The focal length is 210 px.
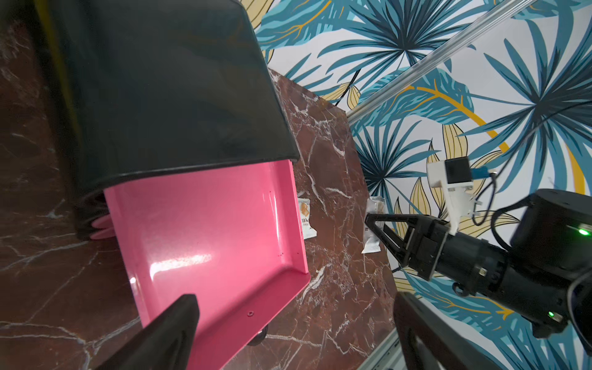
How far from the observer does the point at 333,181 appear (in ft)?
2.004

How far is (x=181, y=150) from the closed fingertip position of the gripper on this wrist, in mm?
119

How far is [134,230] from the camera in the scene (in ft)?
0.507

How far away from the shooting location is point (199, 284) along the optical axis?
195mm

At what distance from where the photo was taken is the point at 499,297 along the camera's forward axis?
0.221 m

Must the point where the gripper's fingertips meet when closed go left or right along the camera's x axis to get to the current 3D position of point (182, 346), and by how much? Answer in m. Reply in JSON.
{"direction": "left", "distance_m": 0.046}

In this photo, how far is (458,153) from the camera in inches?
24.00

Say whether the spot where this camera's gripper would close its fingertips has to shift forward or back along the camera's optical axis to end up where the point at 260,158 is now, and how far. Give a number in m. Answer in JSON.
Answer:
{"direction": "forward", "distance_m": 0.099}

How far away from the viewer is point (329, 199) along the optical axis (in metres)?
0.570

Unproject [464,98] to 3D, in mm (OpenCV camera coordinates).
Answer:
(499, -238, 609)

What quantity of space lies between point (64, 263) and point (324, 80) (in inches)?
27.01

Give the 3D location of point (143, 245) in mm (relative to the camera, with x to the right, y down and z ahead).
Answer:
(-117, 44, 160)

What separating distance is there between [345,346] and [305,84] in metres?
0.665

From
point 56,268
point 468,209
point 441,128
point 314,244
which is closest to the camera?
point 56,268

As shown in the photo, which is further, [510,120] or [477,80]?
[477,80]

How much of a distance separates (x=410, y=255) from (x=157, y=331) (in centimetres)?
27.8

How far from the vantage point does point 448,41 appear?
627mm

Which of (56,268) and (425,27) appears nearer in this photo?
(56,268)

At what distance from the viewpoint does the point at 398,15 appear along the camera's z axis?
0.523 m

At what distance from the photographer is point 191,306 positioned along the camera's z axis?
0.091m

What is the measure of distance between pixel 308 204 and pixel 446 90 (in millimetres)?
567

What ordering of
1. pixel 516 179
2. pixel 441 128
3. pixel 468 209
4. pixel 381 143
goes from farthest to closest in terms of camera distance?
pixel 381 143
pixel 441 128
pixel 516 179
pixel 468 209

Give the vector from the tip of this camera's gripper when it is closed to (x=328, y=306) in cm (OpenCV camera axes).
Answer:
(7.0, 19.2, 34.3)

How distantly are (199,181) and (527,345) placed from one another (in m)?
0.800

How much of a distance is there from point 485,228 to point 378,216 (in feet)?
1.524

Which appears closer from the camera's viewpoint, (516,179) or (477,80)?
(516,179)

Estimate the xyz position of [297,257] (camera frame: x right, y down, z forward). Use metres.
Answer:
(0.003, 0.091, 0.272)
